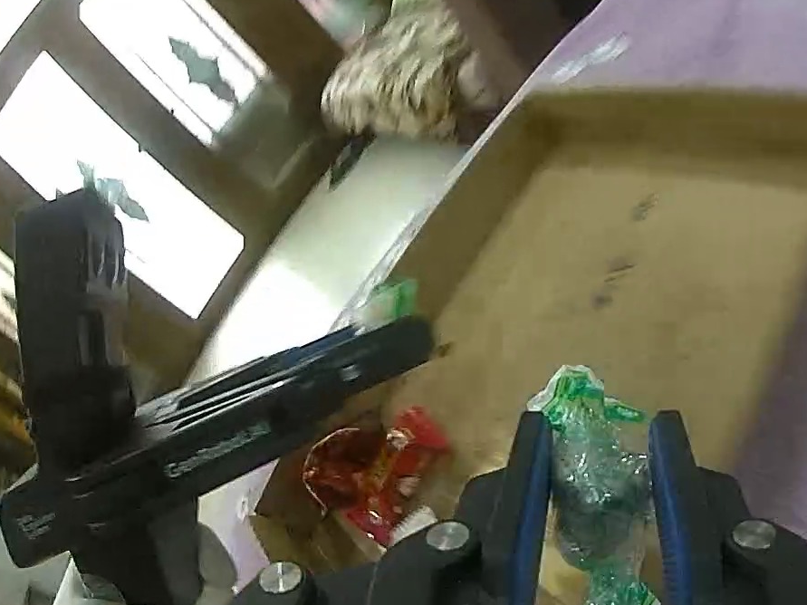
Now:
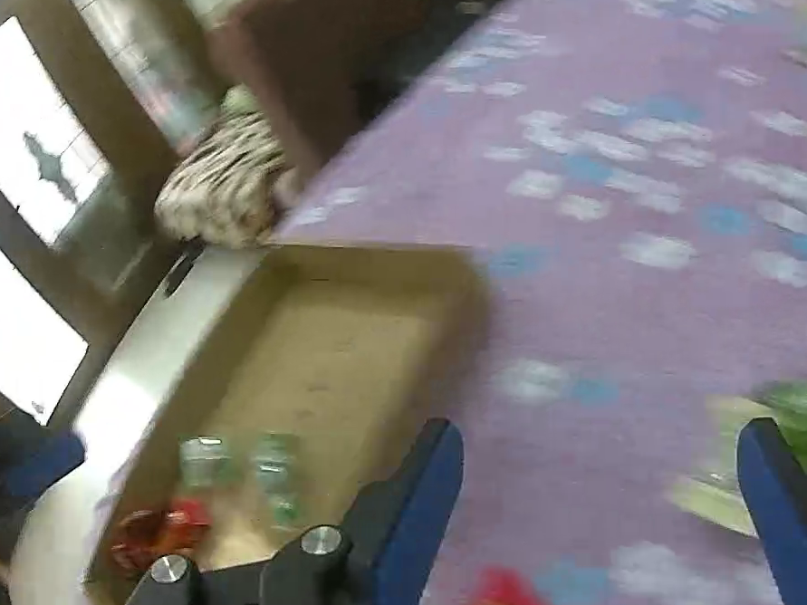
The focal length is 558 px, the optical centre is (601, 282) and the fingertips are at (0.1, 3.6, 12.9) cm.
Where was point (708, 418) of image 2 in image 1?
out of view
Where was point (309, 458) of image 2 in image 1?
[623, 355]
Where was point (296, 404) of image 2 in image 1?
[586, 287]
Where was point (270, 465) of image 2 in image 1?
[565, 364]
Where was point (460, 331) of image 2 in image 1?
out of view
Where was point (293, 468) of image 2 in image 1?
[600, 368]
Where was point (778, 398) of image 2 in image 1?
out of view
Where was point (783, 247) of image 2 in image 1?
out of view
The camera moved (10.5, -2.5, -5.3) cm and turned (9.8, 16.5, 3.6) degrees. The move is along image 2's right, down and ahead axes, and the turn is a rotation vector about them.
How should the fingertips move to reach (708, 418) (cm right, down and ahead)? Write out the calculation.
In image 1: out of view, so can't triangulate
Depth by eye ≈ 22.6 cm
Right of the camera ≈ 4.5 cm
Down from the camera ≈ 5.7 cm
Offset = (right, down, depth) - fingertips = (4.5, 5.7, 22.6) - (0.1, 3.6, 12.9) = (4.4, 2.1, 9.7) cm
If I closed now, would that point be between the fingertips? no
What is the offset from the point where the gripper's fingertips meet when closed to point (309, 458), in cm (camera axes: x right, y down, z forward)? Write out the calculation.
In image 1: (623, 355)
Lens distortion: too large to triangulate
Depth by eye ≈ 26.9 cm
Right of the camera ≈ -16.3 cm
Down from the camera ≈ 9.8 cm
Offset = (right, down, depth) - fingertips = (-16.3, 9.8, 26.9) - (0.1, 3.6, 12.9) = (-16.4, 6.2, 14.0) cm
If I closed now, would that point be between the fingertips? no
